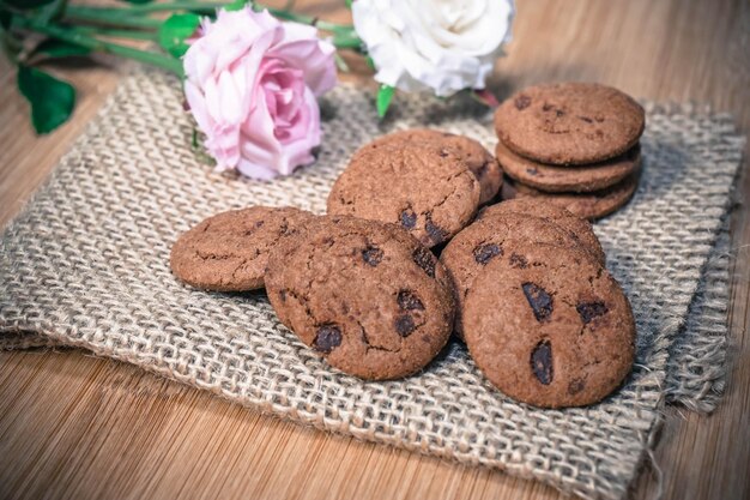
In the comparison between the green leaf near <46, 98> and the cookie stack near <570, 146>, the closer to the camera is the cookie stack.
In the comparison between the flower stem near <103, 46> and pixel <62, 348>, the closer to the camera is pixel <62, 348>.
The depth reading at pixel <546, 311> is 395 millimeters.
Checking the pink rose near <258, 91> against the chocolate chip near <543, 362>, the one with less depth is the chocolate chip.
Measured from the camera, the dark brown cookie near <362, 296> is 396 millimeters away.
